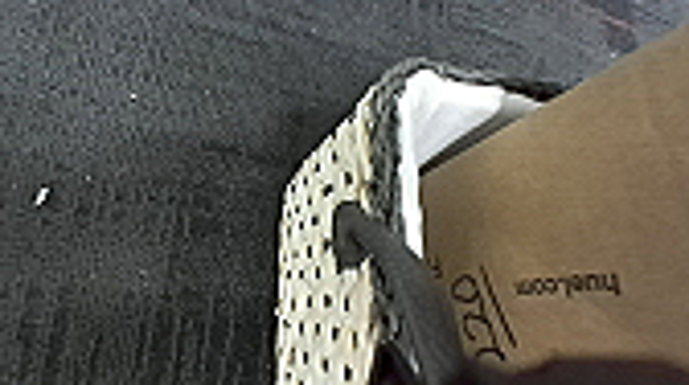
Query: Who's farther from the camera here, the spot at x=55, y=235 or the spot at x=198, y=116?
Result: the spot at x=198, y=116
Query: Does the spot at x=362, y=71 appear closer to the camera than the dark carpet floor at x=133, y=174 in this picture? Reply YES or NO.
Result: NO
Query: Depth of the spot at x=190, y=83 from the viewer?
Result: 295 mm
